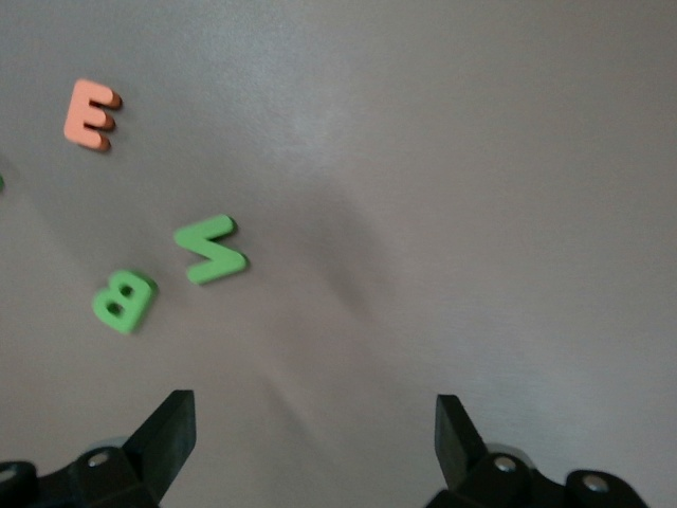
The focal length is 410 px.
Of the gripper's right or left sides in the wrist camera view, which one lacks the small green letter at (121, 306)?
right
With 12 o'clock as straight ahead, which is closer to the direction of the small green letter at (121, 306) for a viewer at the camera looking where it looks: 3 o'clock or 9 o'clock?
9 o'clock
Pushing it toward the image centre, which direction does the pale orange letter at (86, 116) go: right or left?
right
